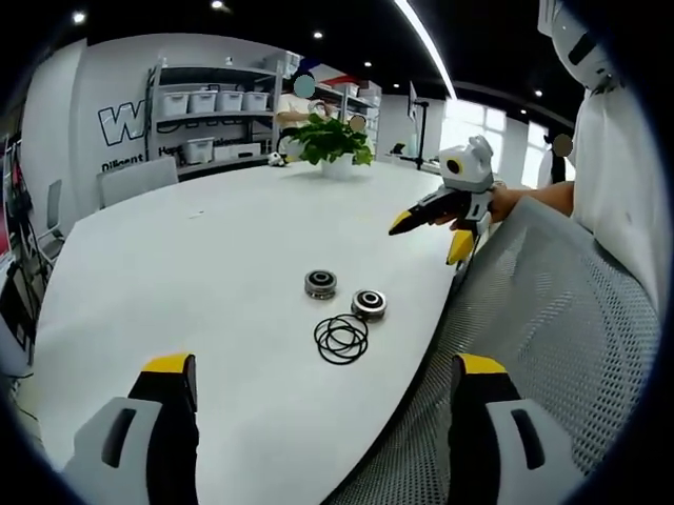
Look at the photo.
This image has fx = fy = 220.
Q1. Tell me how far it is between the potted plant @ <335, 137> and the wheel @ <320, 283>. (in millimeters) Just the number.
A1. 793

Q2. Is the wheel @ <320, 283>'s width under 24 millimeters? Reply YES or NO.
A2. NO

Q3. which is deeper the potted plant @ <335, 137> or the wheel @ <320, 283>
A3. potted plant

